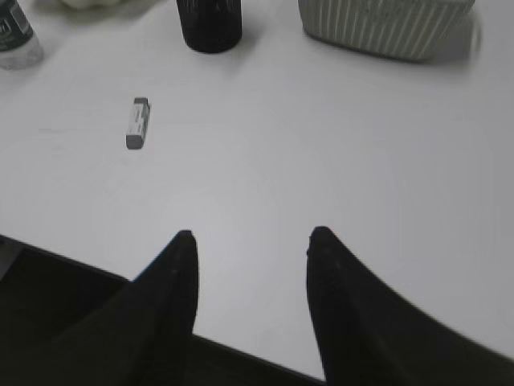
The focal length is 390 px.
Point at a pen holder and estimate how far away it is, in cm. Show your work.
Location: (211, 23)
Edge pixels: (181, 26), (241, 26)
Size in pixels = 241 - 181 = 60 px
Physical size ≈ 7.1 cm
Distance from the camera = focal length * physical size / size in pixels = 390 * 7.1 / 60 = 46.1 cm
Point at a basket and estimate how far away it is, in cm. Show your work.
Location: (407, 30)
Edge pixels: (306, 30), (450, 30)
Size in pixels = 450 - 306 = 144 px
Physical size ≈ 16.2 cm
Distance from the camera = focal length * physical size / size in pixels = 390 * 16.2 / 144 = 43.9 cm
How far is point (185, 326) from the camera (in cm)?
10.2
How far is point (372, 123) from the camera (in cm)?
42.5
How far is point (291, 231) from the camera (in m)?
0.36
